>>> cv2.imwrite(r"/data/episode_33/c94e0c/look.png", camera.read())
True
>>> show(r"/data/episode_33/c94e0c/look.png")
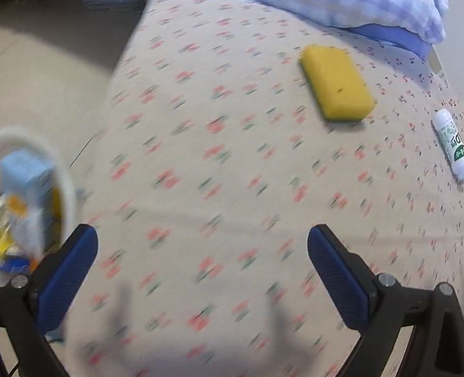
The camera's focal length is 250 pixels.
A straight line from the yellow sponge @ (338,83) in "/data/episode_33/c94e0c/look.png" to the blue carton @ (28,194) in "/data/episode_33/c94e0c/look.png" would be 30.9 cm long.
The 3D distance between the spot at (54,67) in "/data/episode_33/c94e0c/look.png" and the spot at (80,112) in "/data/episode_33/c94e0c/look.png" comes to 21.5 cm.
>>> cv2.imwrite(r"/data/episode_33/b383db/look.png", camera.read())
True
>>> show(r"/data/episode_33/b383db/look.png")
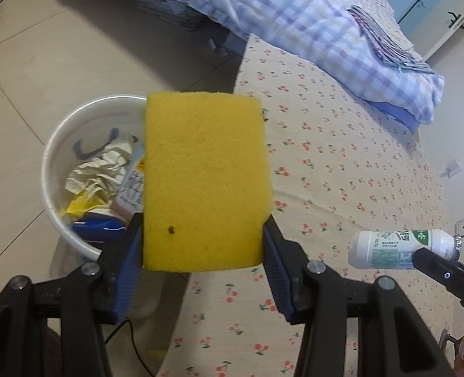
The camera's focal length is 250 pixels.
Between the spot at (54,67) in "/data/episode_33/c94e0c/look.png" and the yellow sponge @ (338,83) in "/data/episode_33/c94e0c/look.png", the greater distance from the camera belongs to the spot at (54,67) in "/data/episode_33/c94e0c/look.png".
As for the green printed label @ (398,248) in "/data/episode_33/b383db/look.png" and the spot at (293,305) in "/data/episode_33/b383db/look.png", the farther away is the green printed label @ (398,248) in "/data/episode_33/b383db/look.png".
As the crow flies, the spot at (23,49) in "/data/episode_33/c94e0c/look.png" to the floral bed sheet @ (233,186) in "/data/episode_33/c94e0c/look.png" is 89.4 cm.
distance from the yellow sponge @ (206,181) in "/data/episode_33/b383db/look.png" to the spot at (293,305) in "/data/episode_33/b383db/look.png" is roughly 6.2 cm
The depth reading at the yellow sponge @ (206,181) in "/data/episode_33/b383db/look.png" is 10.7 cm.
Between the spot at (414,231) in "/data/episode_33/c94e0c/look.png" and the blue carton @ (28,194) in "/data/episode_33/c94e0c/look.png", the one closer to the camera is the blue carton @ (28,194) in "/data/episode_33/c94e0c/look.png".
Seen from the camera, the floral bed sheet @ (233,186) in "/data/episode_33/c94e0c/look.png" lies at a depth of 19.8 cm.
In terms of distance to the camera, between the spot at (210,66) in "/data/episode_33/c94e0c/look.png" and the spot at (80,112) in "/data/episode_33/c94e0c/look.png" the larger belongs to the spot at (80,112) in "/data/episode_33/c94e0c/look.png".
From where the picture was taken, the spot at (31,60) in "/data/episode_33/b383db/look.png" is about 49.2 cm away.
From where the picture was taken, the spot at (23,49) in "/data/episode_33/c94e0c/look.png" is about 53.3 cm away.
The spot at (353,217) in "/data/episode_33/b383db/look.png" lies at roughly 32.8 cm from the camera.
